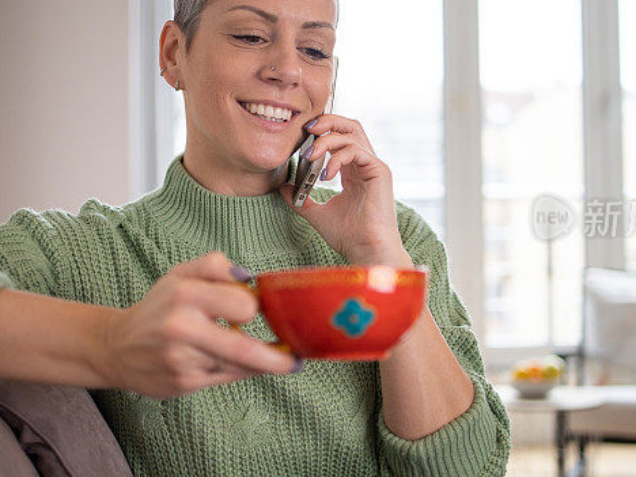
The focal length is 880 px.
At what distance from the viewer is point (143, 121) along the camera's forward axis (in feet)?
15.4

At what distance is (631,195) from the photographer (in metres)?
5.16

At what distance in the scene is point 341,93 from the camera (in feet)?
16.5

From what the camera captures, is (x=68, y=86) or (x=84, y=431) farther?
(x=68, y=86)

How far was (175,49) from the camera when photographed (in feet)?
4.59

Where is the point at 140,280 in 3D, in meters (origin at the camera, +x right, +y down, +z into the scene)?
(-0.25, 0.06, 1.23)

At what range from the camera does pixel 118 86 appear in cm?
385

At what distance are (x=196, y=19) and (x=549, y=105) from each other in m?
4.12

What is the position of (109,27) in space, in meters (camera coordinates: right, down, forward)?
(-0.92, -0.93, 3.86)

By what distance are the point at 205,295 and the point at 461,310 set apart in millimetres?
778

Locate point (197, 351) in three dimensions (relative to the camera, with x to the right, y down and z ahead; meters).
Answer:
(-0.09, 0.09, 0.69)

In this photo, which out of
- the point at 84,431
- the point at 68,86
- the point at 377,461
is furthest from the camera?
the point at 68,86

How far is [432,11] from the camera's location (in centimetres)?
507

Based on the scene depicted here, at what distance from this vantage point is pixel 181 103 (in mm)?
4698

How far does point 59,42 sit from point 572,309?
3156 millimetres

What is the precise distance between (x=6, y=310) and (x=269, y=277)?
27cm

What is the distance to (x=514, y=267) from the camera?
5058mm

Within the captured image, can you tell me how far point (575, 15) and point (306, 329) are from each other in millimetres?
4865

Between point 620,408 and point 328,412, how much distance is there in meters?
2.92

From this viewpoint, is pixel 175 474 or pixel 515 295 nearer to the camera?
pixel 175 474

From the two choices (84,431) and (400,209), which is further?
(400,209)

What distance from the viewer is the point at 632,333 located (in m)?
4.33

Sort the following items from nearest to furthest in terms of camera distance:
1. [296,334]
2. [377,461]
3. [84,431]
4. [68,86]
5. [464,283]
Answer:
1. [296,334]
2. [84,431]
3. [377,461]
4. [68,86]
5. [464,283]
